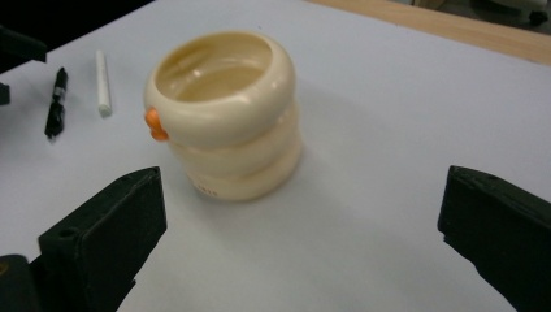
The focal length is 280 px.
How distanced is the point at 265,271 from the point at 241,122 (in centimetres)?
10.4

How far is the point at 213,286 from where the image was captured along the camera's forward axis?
0.19m

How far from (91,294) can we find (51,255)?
1.2cm

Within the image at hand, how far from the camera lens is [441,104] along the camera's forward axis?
0.27m

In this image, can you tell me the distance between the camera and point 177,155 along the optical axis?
0.638 feet

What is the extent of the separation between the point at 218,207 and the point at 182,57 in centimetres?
11.8

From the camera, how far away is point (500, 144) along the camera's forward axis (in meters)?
0.23

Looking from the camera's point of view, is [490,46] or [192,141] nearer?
[192,141]

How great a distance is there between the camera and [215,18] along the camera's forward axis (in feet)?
1.44

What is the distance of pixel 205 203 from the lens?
0.23m

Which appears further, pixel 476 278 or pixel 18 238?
pixel 18 238

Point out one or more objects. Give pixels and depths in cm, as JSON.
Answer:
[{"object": "cream holder", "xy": [228, 113], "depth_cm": 15.8}]

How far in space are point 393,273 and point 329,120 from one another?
0.477 feet

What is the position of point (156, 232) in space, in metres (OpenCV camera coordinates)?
(-0.036, 0.023, 0.085)

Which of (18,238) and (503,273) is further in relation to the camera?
(18,238)

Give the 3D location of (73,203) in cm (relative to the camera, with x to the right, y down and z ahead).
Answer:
(-18.0, 4.3, 25.0)

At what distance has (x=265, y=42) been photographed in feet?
0.63

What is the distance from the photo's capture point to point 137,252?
2.97 inches
